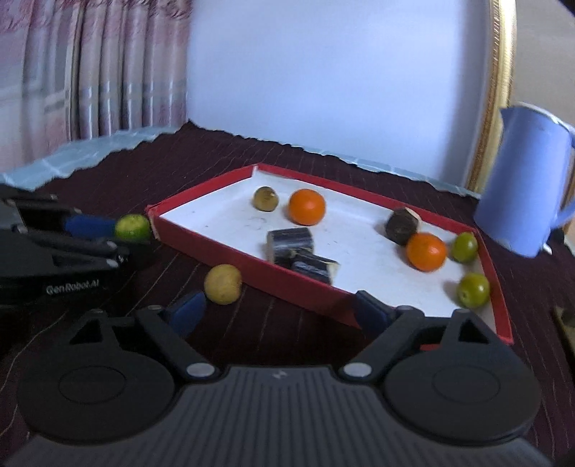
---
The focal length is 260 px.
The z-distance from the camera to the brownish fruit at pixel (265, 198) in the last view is 30.9 centimetres.
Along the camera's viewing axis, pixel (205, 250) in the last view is 20.8 centimetres out.
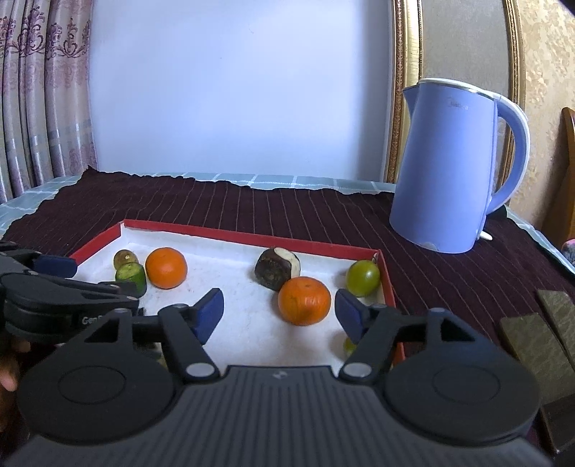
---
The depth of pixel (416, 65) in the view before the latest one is 63.8 centimetres.
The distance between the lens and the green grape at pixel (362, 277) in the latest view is 23.2 centimetres.
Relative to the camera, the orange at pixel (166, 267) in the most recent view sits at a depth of 23.7 centimetres.
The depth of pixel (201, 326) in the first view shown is 16.7 centimetres.
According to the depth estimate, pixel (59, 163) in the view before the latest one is 44.1 centimetres from the camera.
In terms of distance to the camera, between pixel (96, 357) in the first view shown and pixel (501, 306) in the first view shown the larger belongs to pixel (501, 306) in the first view shown.
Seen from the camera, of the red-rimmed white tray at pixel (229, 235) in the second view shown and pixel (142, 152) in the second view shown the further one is pixel (142, 152) in the second view shown.
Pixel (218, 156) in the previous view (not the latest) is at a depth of 51.2 centimetres.
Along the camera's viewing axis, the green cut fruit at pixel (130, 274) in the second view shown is 22.2 centimetres out.
